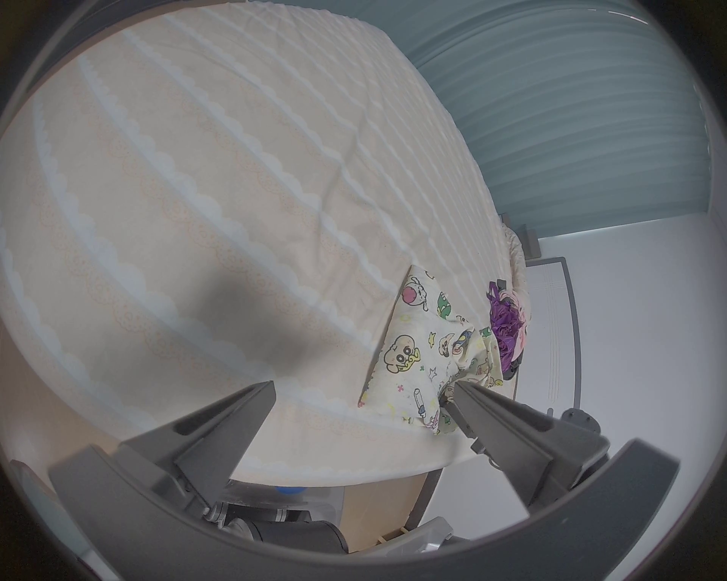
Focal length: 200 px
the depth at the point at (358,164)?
23.8 centimetres.
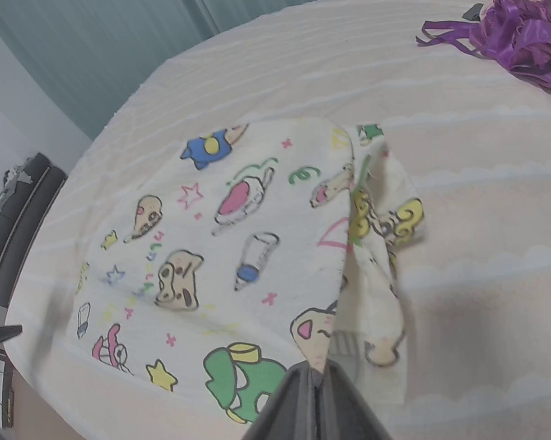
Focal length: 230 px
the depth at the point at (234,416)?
9.2 centimetres.
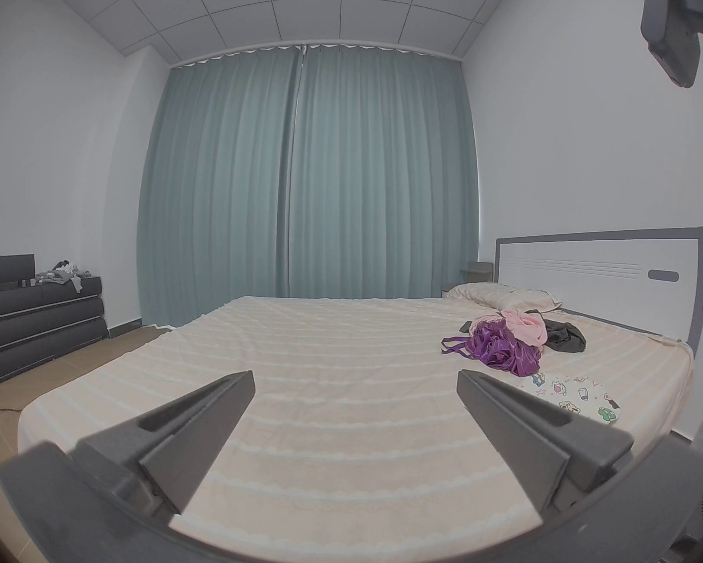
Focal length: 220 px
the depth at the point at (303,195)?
171.5 centimetres.
